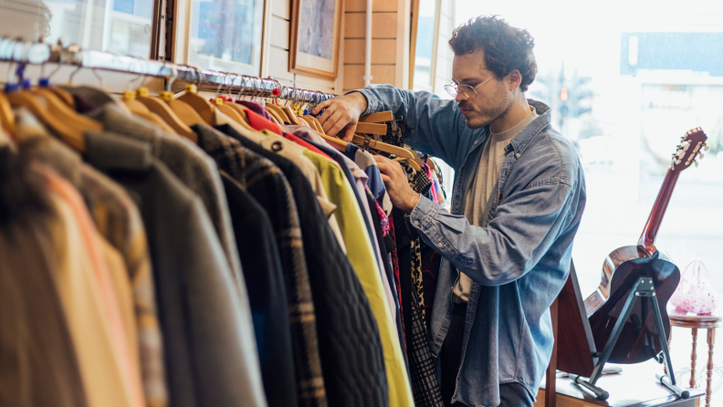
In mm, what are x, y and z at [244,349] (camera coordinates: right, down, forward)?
(-107, 134, 462)

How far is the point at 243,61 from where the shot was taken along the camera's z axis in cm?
180

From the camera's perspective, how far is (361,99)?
1452 millimetres

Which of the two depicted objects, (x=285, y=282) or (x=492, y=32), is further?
(x=492, y=32)

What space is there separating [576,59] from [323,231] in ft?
11.2

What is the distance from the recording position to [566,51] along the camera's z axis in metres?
3.53

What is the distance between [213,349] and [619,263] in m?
2.04

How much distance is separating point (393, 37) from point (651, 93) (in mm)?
1953

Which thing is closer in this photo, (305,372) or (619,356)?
(305,372)

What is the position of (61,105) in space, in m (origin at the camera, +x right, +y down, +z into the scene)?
(-0.32, -0.10, 0.54)

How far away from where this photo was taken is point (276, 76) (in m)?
2.10

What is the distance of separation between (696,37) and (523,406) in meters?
3.16

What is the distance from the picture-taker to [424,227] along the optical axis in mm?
1183

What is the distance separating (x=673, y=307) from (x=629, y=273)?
65 cm

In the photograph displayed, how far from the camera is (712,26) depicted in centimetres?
335

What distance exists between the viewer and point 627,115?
3539 millimetres

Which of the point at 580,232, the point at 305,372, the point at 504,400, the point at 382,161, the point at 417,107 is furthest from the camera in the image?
the point at 580,232

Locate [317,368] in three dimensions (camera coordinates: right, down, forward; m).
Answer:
(-0.06, 0.21, 0.64)

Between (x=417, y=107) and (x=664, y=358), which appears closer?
(x=417, y=107)

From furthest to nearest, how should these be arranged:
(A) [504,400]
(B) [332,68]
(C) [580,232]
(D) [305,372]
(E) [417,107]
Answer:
(C) [580,232]
(B) [332,68]
(E) [417,107]
(A) [504,400]
(D) [305,372]

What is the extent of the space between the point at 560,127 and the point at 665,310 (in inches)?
69.3

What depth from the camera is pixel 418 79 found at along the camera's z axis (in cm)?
303

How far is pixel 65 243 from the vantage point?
382 mm
